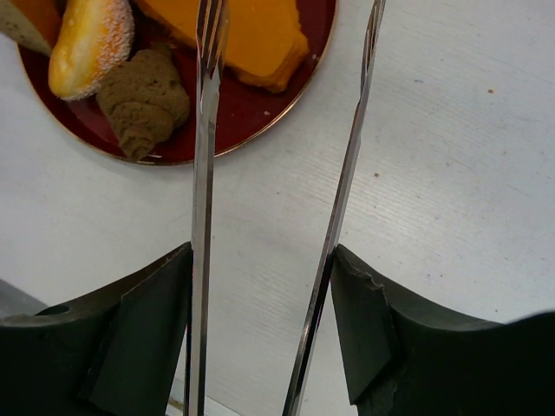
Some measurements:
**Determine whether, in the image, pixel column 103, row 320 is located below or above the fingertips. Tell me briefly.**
In the image, pixel column 103, row 320 is below the fingertips.

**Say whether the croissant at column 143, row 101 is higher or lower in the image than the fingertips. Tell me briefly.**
The croissant at column 143, row 101 is higher in the image.

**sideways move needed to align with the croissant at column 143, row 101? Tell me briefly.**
That's 100 millimetres to the left.

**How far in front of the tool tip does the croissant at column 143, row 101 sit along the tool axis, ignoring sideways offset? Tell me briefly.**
Roughly 153 millimetres ahead of the tips.

